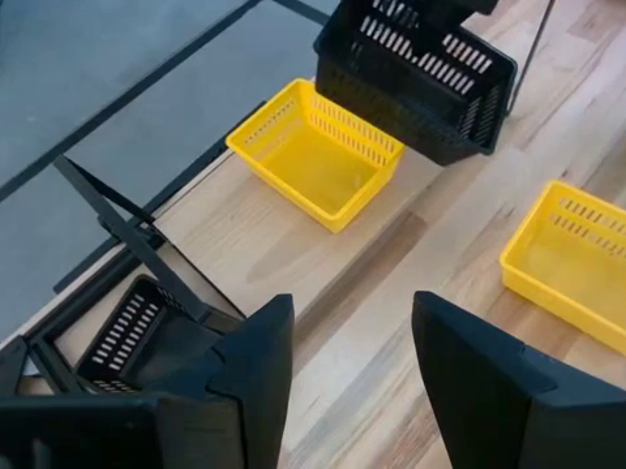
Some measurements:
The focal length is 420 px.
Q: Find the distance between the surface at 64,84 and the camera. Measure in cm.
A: 207.6 cm
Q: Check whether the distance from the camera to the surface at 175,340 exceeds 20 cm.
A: Yes
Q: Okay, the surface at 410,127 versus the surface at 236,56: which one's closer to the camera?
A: The surface at 410,127
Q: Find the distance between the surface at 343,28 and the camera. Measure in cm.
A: 35.9 cm
